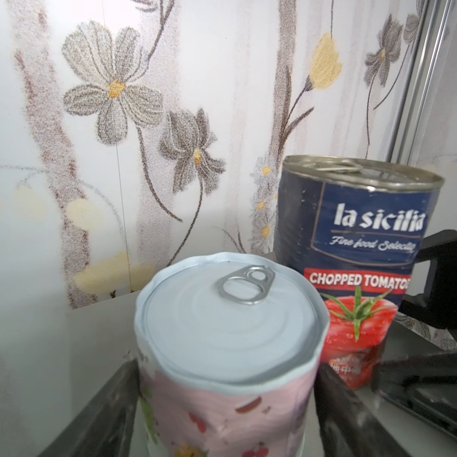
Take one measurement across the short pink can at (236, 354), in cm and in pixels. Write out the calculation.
Actual size ≈ 5.8 cm
Edge pixels: (138, 354), (320, 354)
Size in the image = 320 - 138 = 182 px
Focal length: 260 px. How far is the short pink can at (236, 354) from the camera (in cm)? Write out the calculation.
Distance = focal length · actual size / size in the image = 260 · 5.8 / 182 = 8.3 cm
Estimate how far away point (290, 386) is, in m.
0.07
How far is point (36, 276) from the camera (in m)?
0.26
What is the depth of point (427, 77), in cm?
52.2
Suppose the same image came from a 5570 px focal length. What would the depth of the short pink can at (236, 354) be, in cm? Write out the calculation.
Distance = focal length · actual size / size in the image = 5570 · 5.8 / 182 = 177.5 cm
